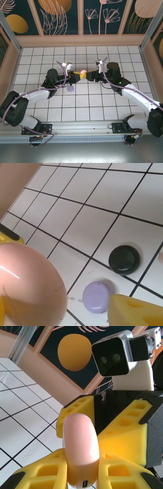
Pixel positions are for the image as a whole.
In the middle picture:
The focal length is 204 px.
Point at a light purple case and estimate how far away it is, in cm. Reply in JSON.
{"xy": [96, 297], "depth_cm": 31.1}
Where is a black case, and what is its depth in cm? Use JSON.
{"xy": [124, 259], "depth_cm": 31.5}
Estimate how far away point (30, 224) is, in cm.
56.2
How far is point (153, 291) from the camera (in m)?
0.281
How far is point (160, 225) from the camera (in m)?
0.325
